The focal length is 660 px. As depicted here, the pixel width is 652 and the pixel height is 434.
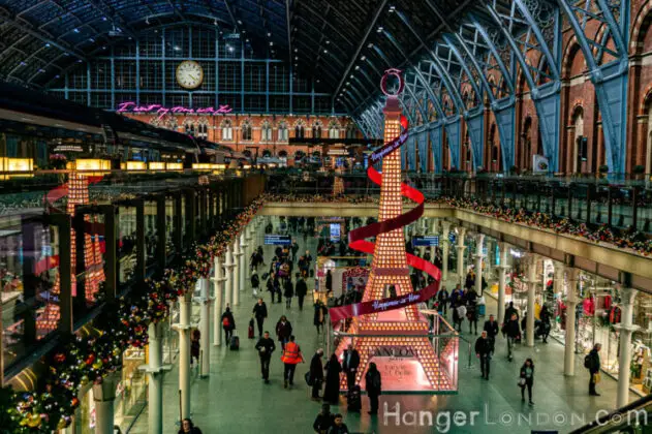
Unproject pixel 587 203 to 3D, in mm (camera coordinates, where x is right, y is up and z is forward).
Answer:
(6764, 361, 17125)

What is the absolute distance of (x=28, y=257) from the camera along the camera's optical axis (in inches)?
238

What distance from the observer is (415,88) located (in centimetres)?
5594

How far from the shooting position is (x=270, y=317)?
25.9m

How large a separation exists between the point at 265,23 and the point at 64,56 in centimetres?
2775

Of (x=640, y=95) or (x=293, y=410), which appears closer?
(x=293, y=410)

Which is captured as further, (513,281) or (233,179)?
(513,281)

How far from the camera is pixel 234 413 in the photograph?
48.3ft

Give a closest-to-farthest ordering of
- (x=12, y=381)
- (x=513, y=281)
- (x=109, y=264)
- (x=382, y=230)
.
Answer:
1. (x=12, y=381)
2. (x=109, y=264)
3. (x=382, y=230)
4. (x=513, y=281)

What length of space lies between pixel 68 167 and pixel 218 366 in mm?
7414

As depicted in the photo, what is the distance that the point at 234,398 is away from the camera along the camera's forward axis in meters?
15.8

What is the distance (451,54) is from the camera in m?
42.4

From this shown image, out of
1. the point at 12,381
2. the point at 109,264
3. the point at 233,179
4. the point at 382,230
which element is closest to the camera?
the point at 12,381

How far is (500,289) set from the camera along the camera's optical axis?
25.0 meters

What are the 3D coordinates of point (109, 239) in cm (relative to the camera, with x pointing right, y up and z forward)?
(-245, -25, 748)

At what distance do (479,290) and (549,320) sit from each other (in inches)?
244

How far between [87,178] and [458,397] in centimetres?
1123

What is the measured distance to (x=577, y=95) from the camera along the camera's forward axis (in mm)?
27500

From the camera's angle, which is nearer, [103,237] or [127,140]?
[103,237]

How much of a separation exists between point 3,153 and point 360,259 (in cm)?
2493

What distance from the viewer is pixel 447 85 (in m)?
44.9

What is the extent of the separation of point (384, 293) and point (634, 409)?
12.5 m

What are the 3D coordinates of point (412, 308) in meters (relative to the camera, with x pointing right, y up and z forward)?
(2.37, -2.50, 18.08)
